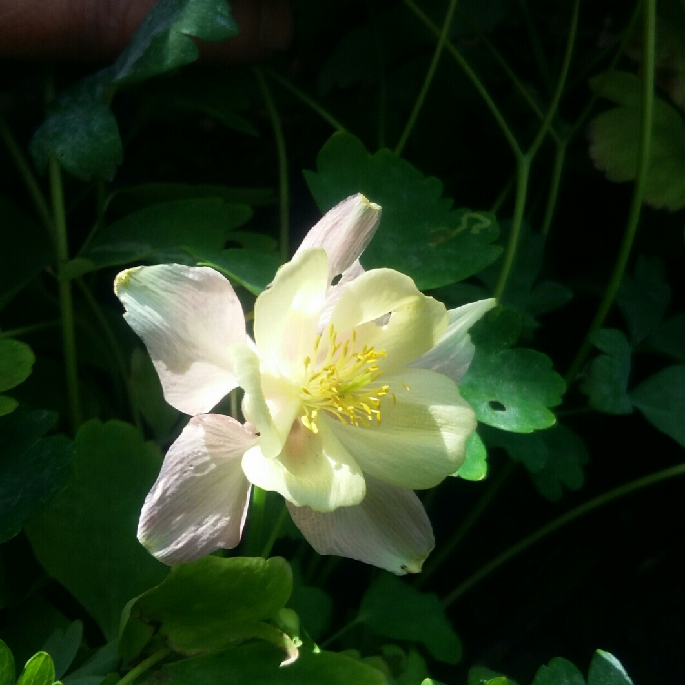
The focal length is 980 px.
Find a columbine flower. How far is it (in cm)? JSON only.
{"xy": [306, 398], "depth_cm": 17.1}
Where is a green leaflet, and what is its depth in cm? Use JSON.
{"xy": [101, 522], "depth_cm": 18.2}
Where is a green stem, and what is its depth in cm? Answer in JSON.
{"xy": [64, 293], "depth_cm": 20.3}
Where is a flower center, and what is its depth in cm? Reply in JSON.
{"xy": [344, 383], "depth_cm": 17.1}
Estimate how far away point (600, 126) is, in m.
0.25
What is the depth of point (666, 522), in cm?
26.4
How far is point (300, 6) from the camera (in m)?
0.24
